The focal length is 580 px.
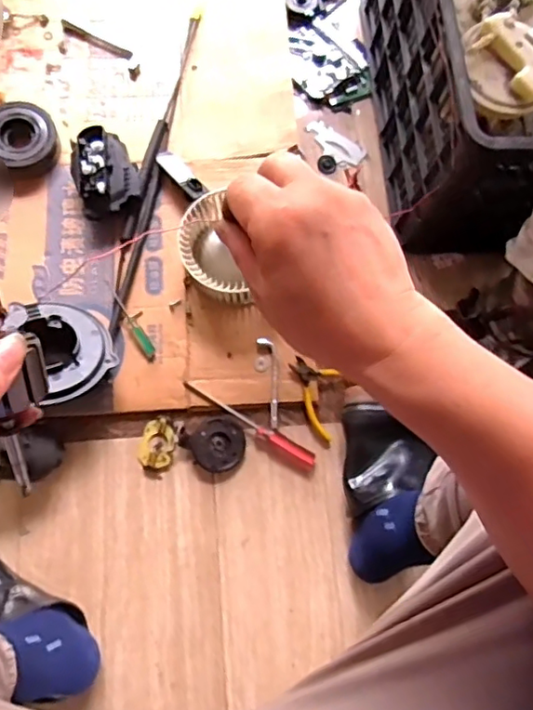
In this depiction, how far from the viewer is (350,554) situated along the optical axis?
2.425 feet

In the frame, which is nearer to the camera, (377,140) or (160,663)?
(160,663)

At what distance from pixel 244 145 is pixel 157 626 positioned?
666 millimetres

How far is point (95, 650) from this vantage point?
68.2 cm

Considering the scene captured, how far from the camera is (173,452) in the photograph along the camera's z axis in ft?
2.501

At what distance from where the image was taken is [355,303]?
0.272m

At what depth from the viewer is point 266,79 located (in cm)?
86.9

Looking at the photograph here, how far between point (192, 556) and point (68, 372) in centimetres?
27.7

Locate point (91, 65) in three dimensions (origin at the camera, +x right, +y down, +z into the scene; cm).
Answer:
(-27.4, -45.4, 89.9)

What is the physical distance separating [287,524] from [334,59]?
70.8cm

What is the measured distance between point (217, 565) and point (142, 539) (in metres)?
0.099

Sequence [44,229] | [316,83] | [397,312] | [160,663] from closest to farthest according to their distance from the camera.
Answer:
[397,312], [160,663], [44,229], [316,83]

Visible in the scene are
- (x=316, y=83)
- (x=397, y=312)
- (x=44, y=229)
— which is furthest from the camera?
(x=316, y=83)

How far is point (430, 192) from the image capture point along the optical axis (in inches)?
28.66

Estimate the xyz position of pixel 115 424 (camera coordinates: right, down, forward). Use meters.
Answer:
(-0.200, 0.092, 0.778)

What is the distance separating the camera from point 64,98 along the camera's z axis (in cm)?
88.2

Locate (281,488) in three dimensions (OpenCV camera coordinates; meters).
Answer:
(0.020, 0.174, 0.770)

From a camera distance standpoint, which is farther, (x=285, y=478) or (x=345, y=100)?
(x=345, y=100)

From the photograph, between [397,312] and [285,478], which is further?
[285,478]

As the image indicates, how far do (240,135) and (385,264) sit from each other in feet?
2.132

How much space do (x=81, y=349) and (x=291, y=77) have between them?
1.775ft

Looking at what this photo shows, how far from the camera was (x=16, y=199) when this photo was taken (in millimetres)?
831

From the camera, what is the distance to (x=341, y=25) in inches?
37.43
